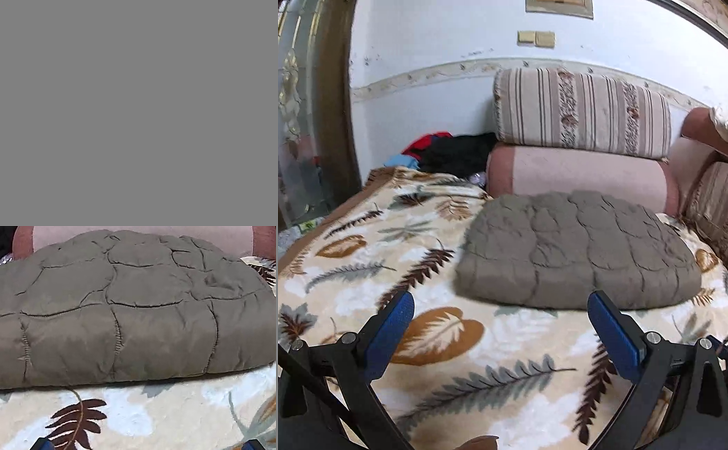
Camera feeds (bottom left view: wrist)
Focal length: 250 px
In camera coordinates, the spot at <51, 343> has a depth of 0.23 meters.
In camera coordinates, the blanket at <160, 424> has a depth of 0.22 meters.
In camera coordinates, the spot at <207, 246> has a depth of 0.41 meters.
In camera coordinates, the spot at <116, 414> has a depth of 0.24 meters.
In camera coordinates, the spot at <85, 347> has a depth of 0.23 meters.
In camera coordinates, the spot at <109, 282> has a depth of 0.28 meters.
